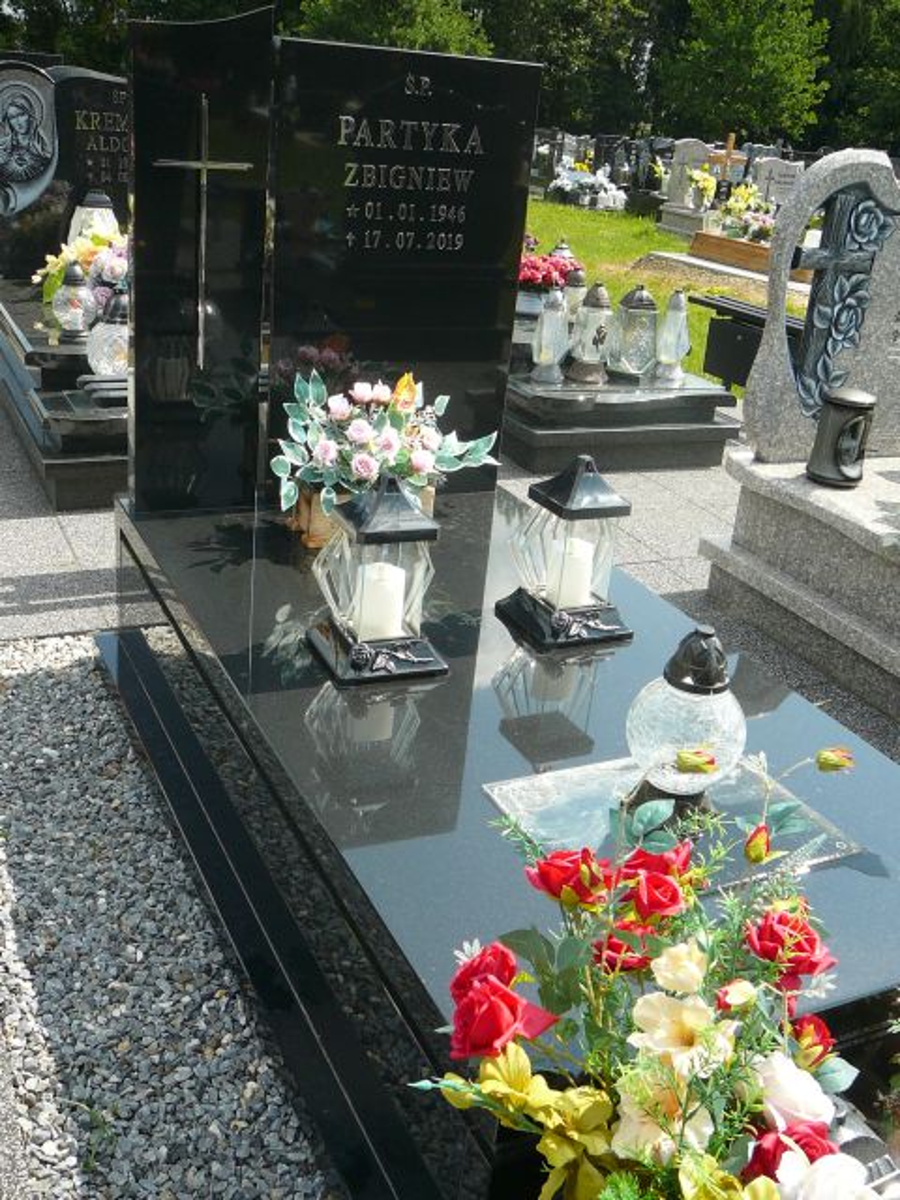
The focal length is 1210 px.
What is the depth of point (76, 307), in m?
3.701
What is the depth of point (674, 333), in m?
4.498
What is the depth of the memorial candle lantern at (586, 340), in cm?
442.1
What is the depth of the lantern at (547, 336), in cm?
441.9
